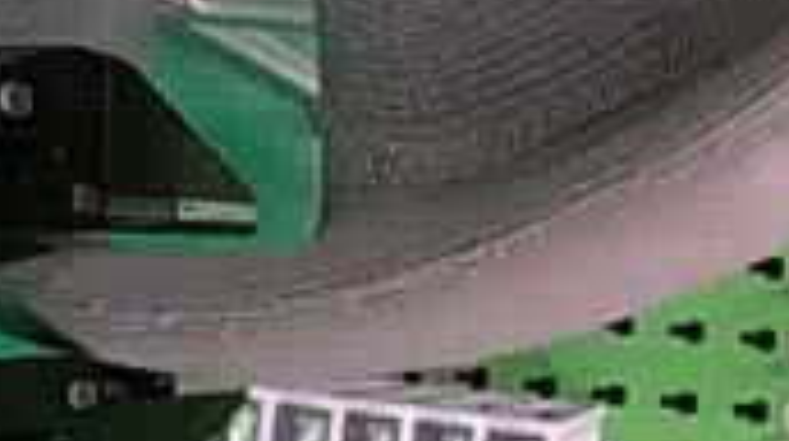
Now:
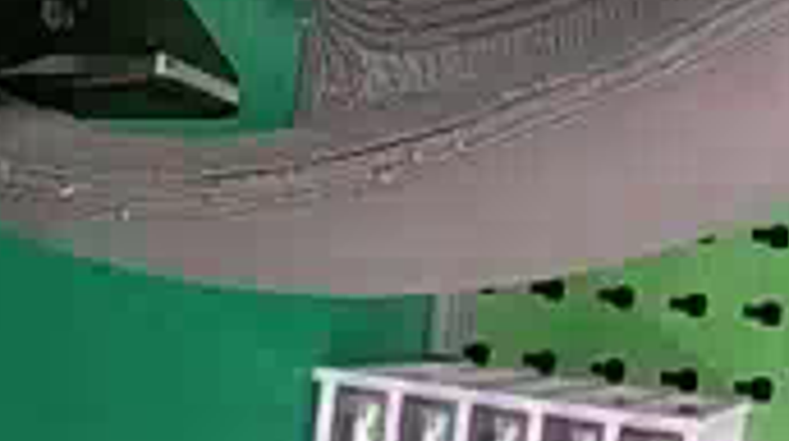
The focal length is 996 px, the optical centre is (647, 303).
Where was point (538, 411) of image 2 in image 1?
[410, 417]
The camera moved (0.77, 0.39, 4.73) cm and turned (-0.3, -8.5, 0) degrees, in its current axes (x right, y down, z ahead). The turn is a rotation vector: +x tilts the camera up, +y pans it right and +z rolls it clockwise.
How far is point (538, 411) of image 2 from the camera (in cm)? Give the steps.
Same point in image 1: (410, 417)
Lens distortion: small
Corrected for the turn = (410, 417) rotated by (0.3, 8.5, 0) degrees = (562, 409)
Parallax in x = 562 - 538 = 24 px
Pixels from centre = 562 - 647 = -85 px
Depth = (focal length × move right - pixels from centre × move ahead) / parallax = (996 × 0.77 - (-85) × 4.73) / 24 = (766.92 - (-402.05)) / 24 = 1168.97 / 24 = 48.7 cm
